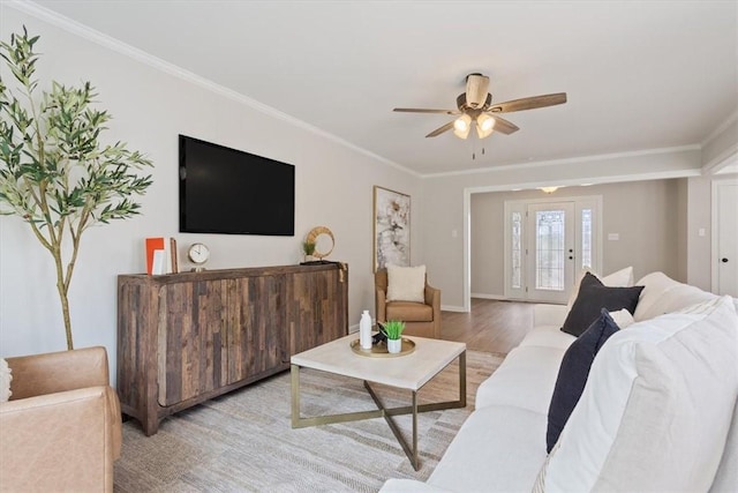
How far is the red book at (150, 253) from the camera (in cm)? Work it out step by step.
Endpoints: (149, 237), (151, 274)
Physical span: about 23.2 cm
Span in pixels = sqrt((151 - 149)^2 + (274 - 237)^2) = 37 px
Focal length: about 370 px
Depth = focal length * physical span / span in pixels = 370 * 23.2 / 37 = 232.0 cm
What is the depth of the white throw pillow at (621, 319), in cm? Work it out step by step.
Endpoints: (614, 311), (626, 327)
Physical span: about 10.3 cm
Span in pixels = sqrt((626 - 614)^2 + (327 - 311)^2) = 20 px
Depth = focal length * physical span / span in pixels = 370 * 10.3 / 20 = 190.6 cm
